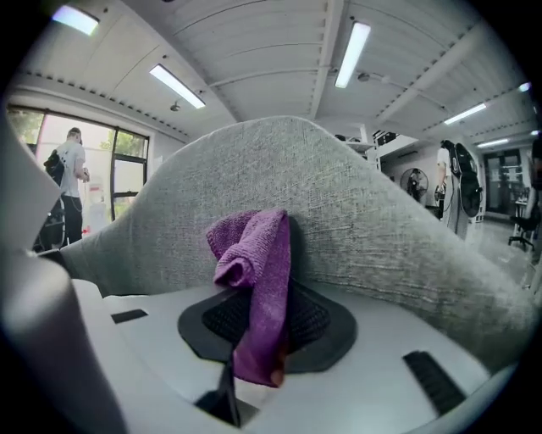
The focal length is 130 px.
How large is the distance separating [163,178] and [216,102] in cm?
332.8

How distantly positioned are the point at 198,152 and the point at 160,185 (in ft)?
0.301

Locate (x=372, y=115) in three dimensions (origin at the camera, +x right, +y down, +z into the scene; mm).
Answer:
(2756, -2684, 2388)

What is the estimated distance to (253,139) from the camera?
0.519 ft

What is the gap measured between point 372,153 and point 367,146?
374 millimetres

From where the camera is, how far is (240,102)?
7.532 ft

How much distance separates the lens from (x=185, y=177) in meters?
0.185

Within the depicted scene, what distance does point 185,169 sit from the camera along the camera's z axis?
0.607 ft

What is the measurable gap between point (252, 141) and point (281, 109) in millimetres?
3592

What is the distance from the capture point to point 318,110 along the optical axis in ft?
8.612

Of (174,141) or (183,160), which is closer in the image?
(183,160)

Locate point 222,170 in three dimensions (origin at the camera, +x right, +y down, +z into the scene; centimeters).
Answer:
(-7.0, -6.4, 17.5)

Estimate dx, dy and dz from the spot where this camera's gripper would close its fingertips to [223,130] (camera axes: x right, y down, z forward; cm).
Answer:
(-6.6, -18.6, 6.9)

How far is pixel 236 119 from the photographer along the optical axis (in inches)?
108.35

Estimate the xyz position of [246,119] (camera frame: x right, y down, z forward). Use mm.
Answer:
(-661, -2608, 2988)

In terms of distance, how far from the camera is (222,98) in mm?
1984

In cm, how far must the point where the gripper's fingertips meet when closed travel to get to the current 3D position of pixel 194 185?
16.9

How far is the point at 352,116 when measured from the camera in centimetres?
260.4

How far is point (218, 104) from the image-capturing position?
2271mm

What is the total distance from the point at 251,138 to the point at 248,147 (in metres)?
0.014

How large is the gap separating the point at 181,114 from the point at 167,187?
3.803 meters

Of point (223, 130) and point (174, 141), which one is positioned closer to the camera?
point (223, 130)
